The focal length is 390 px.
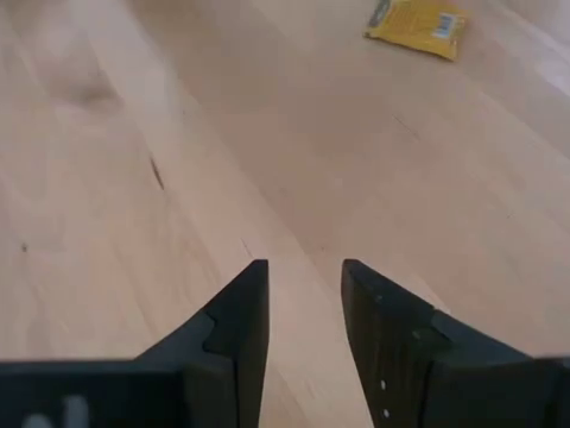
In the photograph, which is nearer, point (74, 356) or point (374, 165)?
point (74, 356)

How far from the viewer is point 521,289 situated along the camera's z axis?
215 millimetres

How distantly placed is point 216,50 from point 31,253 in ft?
0.66

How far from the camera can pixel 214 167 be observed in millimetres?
251

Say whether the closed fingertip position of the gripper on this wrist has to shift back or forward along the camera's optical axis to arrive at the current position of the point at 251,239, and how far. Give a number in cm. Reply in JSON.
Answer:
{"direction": "forward", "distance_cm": 11.7}

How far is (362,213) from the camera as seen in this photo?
0.775ft

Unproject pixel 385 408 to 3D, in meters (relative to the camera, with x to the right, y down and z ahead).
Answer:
(0.020, 0.039, 0.077)

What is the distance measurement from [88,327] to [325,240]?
13.8 cm

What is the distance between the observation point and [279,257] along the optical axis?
0.726ft

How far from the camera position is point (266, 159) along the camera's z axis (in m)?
0.26

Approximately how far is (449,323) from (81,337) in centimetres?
19.2

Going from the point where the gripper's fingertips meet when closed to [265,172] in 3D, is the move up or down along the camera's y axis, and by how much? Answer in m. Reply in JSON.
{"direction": "up", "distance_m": 0.045}

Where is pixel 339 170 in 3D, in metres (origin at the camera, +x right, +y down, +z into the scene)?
(0.035, -0.028, 0.251)

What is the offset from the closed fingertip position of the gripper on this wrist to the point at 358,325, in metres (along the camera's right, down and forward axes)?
(0.010, 0.008, -0.018)

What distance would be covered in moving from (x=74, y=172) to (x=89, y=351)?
11.7 cm

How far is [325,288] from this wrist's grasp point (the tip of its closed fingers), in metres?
0.11

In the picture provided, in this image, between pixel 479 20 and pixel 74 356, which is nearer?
pixel 74 356

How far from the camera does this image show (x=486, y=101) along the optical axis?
0.927 ft

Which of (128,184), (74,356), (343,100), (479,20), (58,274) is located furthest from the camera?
(479,20)

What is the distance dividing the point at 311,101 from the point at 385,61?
73mm

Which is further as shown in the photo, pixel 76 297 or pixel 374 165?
pixel 374 165

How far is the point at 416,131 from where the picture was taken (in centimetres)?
26.8

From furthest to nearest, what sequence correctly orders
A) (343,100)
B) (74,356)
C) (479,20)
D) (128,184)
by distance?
(479,20), (343,100), (128,184), (74,356)

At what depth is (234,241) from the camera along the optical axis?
0.23 m

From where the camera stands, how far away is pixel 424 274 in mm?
218

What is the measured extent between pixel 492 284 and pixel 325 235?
9.6 cm

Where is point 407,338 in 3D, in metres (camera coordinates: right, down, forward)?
(0.021, 0.021, 0.067)
